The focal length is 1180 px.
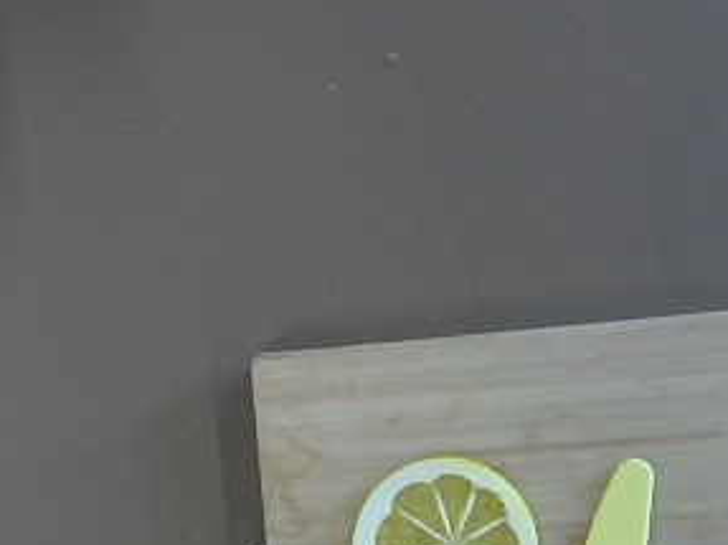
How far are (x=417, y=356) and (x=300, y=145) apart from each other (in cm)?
8.5

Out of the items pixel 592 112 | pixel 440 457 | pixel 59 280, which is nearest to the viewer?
pixel 440 457

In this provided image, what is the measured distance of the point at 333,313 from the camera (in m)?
0.391

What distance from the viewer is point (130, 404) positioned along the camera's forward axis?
1.236 feet

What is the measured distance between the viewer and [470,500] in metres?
0.357

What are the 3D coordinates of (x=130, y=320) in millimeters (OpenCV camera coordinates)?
(-76, 15, 382)

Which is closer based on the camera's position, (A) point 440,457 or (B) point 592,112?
(A) point 440,457

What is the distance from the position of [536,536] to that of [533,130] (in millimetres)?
135

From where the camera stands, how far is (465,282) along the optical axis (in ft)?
1.304

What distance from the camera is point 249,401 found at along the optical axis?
38.2 cm

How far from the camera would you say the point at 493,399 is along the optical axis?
36.7 centimetres

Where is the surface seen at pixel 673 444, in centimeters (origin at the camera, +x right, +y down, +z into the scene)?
(9.3, 5.3, 37.2)

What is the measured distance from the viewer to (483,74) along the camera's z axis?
1.345ft

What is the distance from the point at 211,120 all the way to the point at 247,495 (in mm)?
126

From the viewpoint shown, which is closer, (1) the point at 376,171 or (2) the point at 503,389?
(2) the point at 503,389

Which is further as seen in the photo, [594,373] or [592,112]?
[592,112]

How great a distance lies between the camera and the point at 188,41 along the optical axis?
1.324ft

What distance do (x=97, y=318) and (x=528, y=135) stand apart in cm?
15.5

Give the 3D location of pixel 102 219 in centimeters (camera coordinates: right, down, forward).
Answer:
(-8.7, -1.8, 38.8)

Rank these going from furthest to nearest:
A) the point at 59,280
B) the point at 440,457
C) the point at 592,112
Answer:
the point at 592,112, the point at 59,280, the point at 440,457

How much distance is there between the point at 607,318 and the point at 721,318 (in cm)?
3.8

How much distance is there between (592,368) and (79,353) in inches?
6.37

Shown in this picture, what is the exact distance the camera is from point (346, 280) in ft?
1.289
